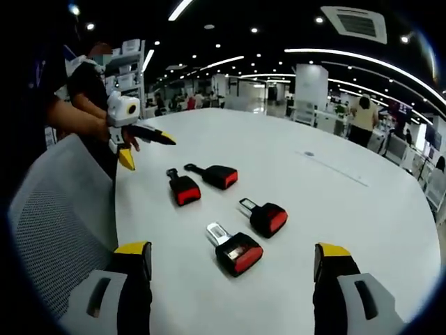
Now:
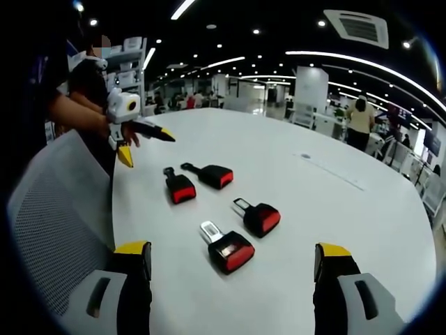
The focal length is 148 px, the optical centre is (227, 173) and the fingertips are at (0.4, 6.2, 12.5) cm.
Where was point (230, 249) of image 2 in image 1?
[238, 251]
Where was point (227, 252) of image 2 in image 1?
[235, 254]
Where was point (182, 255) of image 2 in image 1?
[188, 258]
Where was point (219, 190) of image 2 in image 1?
[224, 190]
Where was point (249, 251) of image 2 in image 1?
[258, 252]
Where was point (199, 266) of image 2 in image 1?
[205, 268]
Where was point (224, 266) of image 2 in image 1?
[232, 268]
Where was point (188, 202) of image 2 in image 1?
[193, 203]
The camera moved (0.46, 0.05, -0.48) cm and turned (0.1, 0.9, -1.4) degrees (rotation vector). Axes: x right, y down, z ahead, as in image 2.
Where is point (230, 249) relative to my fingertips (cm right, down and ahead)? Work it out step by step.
Match in image 1: (238, 251)
Lens distortion: small
Without the rotation = (238, 251) rotated by (-0.1, -0.9, 1.4) degrees = (234, 251)
Disparity in x = 234 - 230 = 4 px, too small to triangulate
Depth ~ 16.8 cm
Right of the camera ~ 0.4 cm
Down from the camera ~ 9.4 cm
Offset = (right, down, depth) - fingertips = (0.4, 9.4, 16.8) - (0.4, 6.2, 12.5) = (0.0, 3.2, 4.3) cm
Is that point where the fingertips would close? no
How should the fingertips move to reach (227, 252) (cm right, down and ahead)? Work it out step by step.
Match in image 1: (235, 254)
Lens distortion: too large to triangulate
Depth ~ 16.5 cm
Right of the camera ~ 0.0 cm
Down from the camera ~ 9.7 cm
Offset = (right, down, depth) - fingertips = (0.0, 9.7, 16.5) - (0.4, 6.2, 12.5) = (-0.4, 3.5, 4.0) cm
Is that point where the fingertips would close? no
